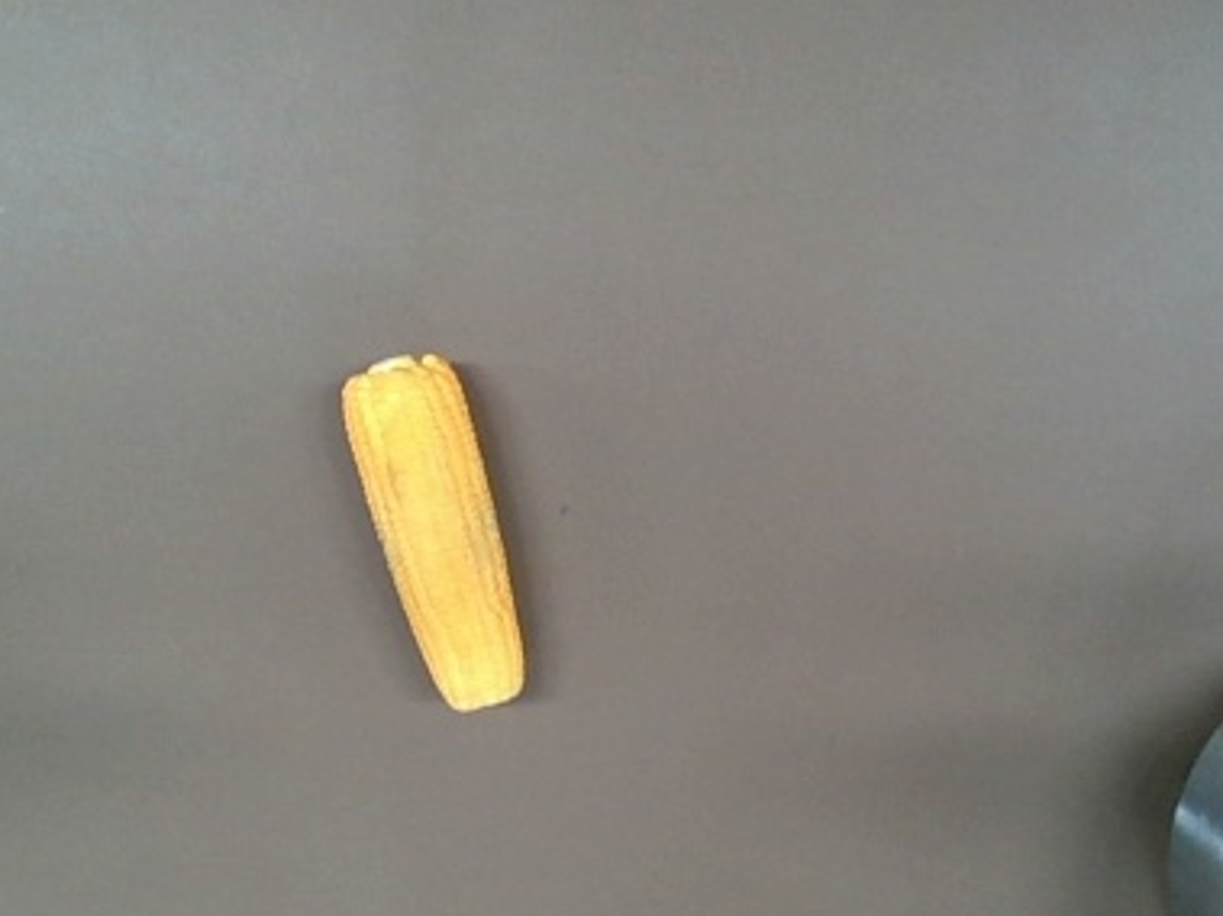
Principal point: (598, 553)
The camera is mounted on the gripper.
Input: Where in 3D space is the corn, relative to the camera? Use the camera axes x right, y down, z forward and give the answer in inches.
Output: -3.1, -2.4, 20.2
